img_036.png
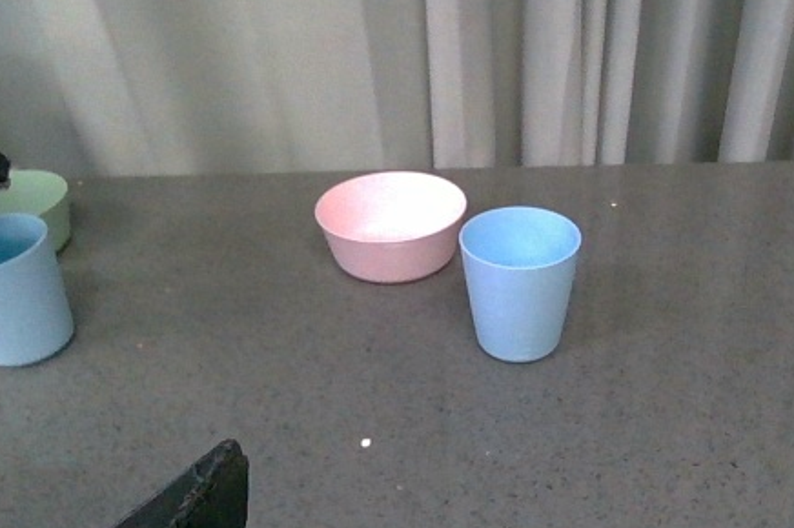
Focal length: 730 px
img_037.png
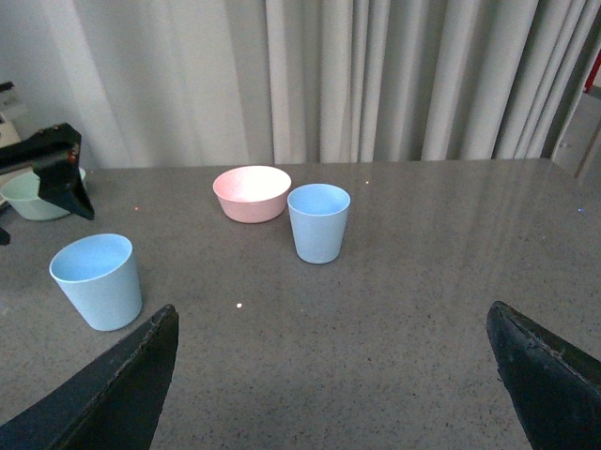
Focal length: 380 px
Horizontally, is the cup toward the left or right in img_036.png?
Right
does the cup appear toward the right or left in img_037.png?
Left
